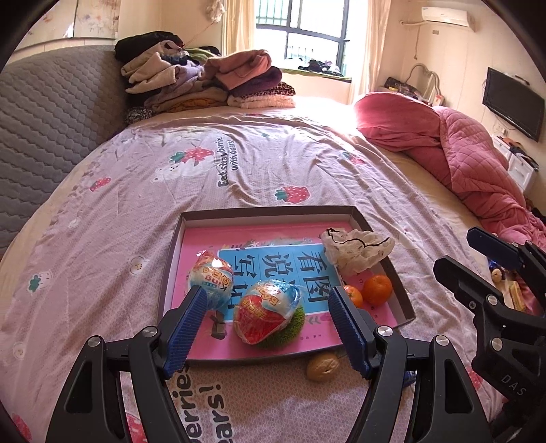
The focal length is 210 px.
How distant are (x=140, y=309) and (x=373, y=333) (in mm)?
263

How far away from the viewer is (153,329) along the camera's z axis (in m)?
0.072

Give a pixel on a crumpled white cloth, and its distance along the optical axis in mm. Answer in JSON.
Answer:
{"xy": [358, 249], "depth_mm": 258}

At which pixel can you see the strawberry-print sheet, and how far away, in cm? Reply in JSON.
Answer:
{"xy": [239, 164], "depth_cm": 47.9}

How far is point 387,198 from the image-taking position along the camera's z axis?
42.5cm

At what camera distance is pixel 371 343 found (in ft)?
0.220

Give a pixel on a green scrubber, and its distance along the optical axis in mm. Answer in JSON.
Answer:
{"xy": [293, 332], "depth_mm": 200}

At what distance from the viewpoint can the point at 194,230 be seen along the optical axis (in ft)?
1.072

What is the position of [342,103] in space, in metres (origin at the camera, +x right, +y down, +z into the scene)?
(1.017, -1.816, 2.392)

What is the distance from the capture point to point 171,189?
1.296ft

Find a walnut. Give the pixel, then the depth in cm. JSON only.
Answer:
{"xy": [322, 366], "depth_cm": 17.1}

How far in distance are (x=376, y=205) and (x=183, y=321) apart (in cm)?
42.7

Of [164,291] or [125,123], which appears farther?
[125,123]

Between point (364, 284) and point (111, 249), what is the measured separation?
388 mm

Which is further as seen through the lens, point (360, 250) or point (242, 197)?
point (242, 197)

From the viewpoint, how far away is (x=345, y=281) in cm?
27.3

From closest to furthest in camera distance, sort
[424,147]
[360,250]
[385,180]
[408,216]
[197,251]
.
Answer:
[360,250] → [197,251] → [408,216] → [385,180] → [424,147]

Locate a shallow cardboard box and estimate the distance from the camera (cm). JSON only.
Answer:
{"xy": [266, 212], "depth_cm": 34.0}

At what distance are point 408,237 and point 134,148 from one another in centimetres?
77.9

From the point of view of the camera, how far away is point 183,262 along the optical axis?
0.280m

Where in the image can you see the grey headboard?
(51, 130)

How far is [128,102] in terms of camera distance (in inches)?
32.88

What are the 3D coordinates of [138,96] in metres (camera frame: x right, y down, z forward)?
(-0.741, -0.775, 0.831)
